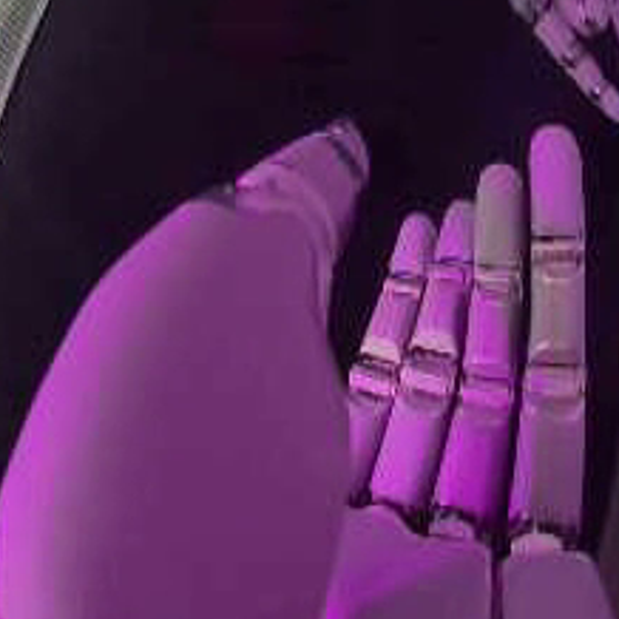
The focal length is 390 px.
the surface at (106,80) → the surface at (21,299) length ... 39.5cm.
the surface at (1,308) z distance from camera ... 65.9cm.
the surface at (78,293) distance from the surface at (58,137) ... 31.8cm.
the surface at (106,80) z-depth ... 66.8cm.
